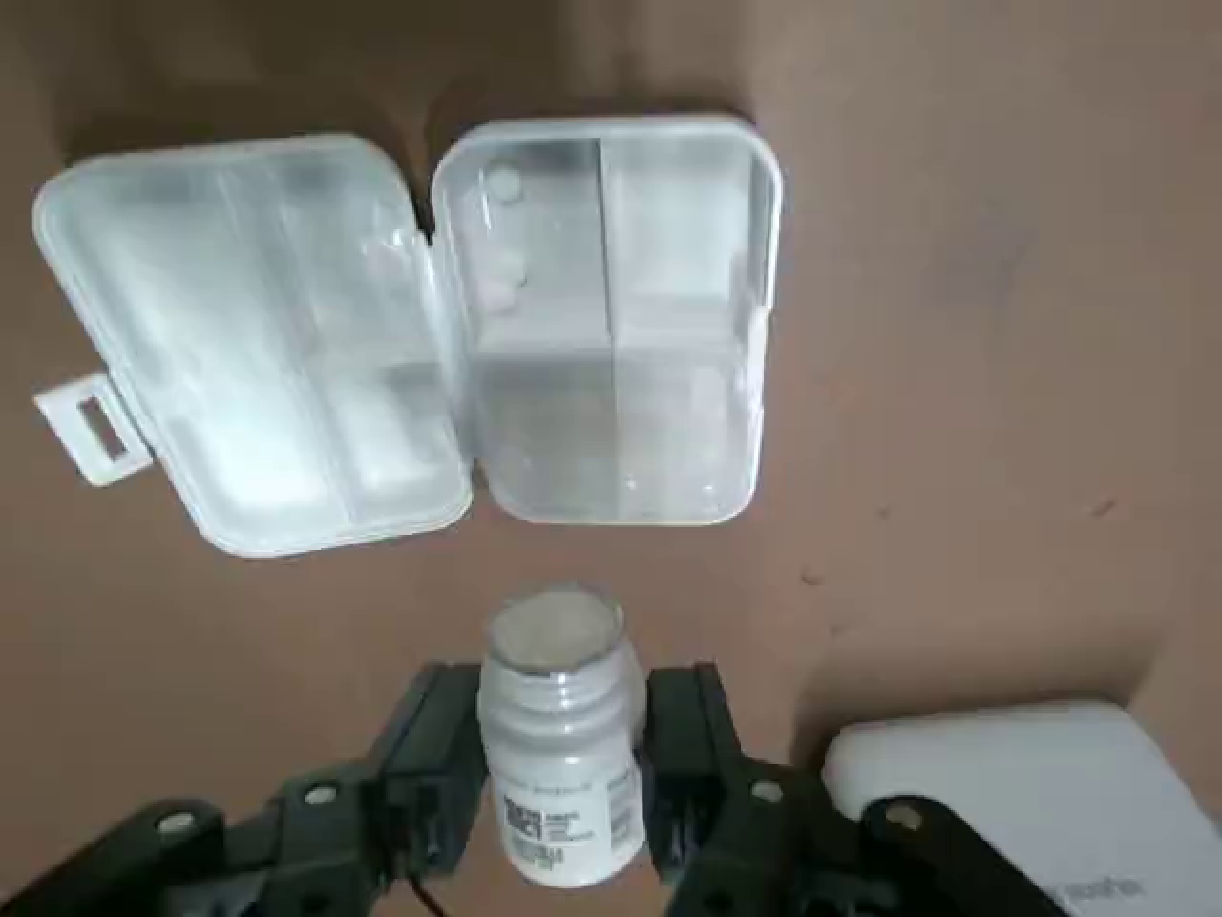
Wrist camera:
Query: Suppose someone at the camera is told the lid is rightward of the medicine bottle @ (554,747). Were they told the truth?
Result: No
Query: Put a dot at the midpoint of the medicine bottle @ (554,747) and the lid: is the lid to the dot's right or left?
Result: Left
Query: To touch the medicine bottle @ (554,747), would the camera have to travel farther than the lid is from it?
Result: No
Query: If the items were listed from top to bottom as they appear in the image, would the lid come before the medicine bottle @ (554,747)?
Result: Yes
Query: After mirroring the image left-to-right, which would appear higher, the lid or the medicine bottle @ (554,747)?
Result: The lid
